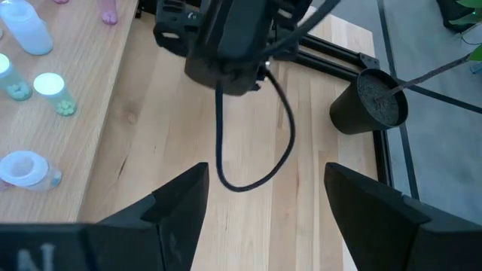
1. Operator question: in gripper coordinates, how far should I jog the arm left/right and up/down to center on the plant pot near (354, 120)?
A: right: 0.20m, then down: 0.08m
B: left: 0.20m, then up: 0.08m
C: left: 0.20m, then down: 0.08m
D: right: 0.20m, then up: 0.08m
A
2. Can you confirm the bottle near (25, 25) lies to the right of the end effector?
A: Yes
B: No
B
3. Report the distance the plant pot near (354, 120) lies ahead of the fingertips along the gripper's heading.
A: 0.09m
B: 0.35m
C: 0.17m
B
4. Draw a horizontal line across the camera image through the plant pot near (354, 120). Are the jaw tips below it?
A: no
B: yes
B
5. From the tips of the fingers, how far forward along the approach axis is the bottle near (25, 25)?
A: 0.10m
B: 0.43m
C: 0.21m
C
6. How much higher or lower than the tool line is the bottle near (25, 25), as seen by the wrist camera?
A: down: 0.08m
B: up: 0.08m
B
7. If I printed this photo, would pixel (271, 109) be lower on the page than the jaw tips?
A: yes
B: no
B
